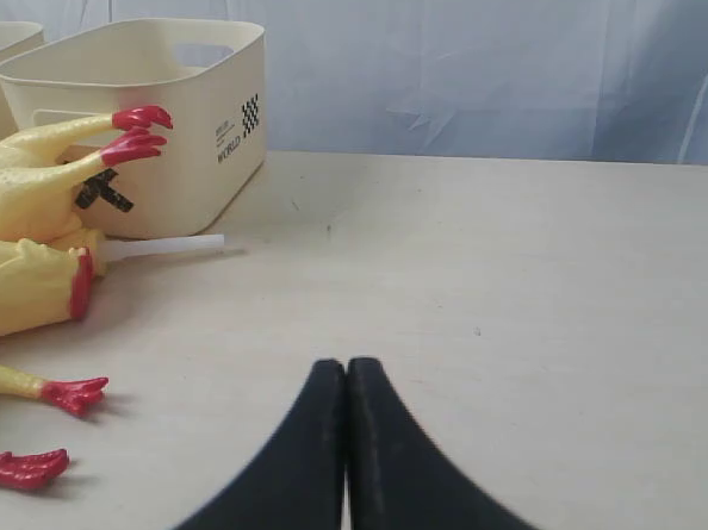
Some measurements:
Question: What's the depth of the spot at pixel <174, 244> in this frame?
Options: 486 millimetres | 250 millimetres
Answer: 486 millimetres

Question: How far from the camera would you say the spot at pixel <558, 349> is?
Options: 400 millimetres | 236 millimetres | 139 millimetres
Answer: 400 millimetres

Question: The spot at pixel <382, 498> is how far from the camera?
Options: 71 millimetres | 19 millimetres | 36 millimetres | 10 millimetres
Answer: 71 millimetres

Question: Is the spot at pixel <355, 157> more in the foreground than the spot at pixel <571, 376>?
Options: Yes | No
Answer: No

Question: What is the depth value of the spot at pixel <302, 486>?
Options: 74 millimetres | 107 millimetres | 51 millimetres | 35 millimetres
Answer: 74 millimetres

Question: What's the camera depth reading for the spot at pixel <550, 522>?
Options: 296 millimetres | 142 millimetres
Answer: 296 millimetres

